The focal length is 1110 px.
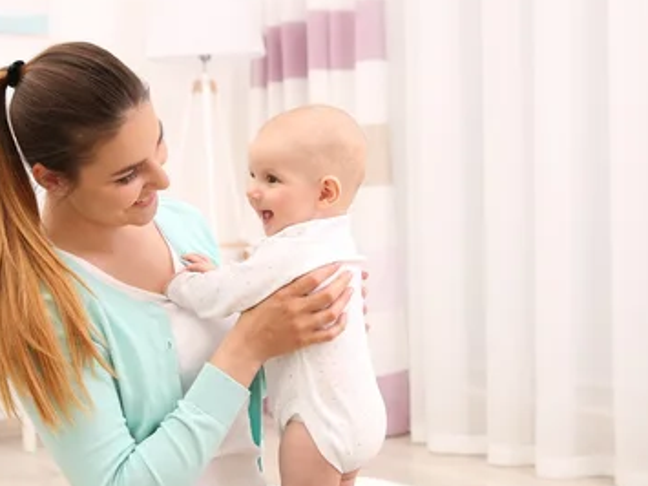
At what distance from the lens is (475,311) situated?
11.0 ft

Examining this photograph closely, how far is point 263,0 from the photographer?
4.10 meters

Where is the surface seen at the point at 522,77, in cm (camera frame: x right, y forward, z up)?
(54, 310, 45)

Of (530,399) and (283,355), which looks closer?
(283,355)

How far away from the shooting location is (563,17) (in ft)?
9.46

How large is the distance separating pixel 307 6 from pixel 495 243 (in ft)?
3.81

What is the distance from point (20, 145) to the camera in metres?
1.15

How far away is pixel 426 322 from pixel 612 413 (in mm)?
643

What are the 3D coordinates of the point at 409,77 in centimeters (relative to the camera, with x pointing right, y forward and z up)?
(26, 338, 50)

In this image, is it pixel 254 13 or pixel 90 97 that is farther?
pixel 254 13

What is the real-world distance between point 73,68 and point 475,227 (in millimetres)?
2310

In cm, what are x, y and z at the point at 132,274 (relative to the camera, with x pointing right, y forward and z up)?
(-22, 124, -4)

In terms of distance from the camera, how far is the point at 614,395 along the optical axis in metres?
2.82

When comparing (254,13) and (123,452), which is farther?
(254,13)

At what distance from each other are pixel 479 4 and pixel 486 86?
303 mm

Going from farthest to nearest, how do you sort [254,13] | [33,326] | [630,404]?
[254,13]
[630,404]
[33,326]

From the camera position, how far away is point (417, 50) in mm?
3358

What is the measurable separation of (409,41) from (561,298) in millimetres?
951

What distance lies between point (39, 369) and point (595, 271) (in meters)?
2.11

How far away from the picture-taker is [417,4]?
3.34m

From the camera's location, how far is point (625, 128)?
273cm

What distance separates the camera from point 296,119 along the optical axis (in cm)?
138

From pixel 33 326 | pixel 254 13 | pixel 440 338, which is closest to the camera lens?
pixel 33 326
